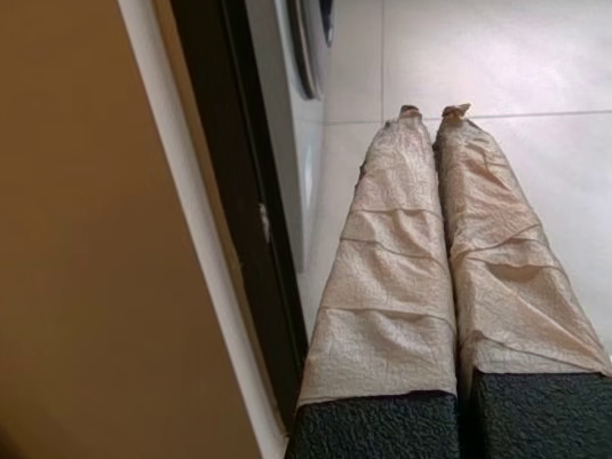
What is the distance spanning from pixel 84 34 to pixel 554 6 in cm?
155.2

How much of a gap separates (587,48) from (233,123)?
128.6cm

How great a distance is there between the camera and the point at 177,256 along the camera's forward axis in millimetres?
526

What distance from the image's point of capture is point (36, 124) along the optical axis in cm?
44.2

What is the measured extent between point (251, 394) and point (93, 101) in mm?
330

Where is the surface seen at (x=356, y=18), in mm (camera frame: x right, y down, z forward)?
(125, -514, 1772)

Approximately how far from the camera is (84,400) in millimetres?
603

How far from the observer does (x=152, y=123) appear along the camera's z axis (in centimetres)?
45.5

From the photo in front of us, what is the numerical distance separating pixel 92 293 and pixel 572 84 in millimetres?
1277

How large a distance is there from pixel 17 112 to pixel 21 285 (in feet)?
0.444

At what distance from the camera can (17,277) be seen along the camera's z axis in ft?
1.684

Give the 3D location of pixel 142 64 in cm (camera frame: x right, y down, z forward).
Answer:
(-9.4, -9.7, 43.7)

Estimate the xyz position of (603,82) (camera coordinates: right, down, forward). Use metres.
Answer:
(0.637, -0.313, 1.522)

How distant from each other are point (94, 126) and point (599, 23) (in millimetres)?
1506

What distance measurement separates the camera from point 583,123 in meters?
1.455

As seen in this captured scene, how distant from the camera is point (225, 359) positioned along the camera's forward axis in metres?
0.605

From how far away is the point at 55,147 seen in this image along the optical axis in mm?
454

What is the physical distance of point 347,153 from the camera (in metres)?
1.462
